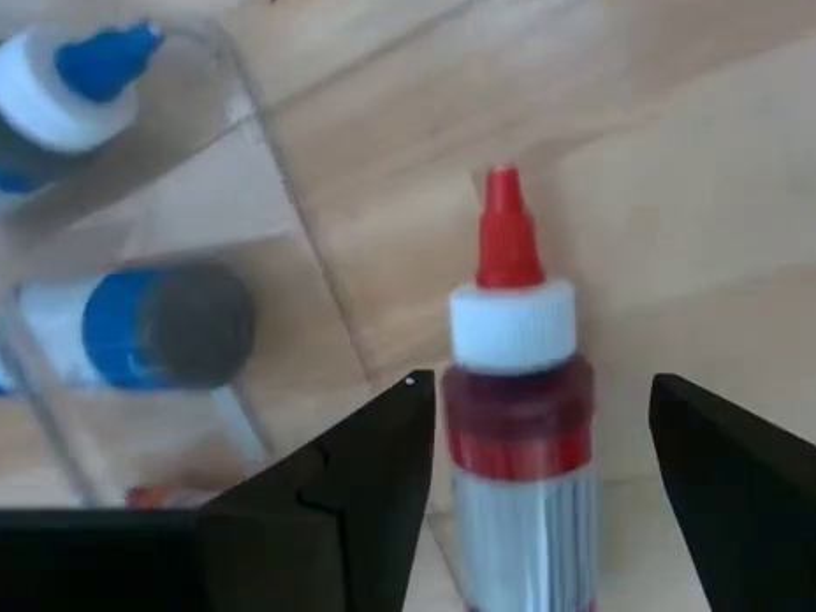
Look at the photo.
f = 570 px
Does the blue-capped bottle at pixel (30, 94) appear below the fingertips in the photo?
No.
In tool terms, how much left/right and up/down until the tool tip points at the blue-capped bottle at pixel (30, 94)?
12 cm to the left; 5 cm up.
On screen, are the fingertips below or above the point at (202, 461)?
Above.
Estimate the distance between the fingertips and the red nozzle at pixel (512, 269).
3 cm.
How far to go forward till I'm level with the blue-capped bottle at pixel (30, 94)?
4 cm.
